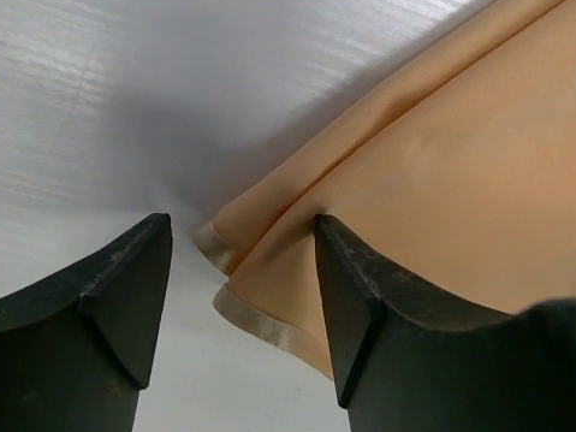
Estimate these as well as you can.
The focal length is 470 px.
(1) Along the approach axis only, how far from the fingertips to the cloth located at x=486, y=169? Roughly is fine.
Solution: 0.02 meters in the pointing direction.
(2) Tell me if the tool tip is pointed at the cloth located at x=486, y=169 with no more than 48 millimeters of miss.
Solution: no
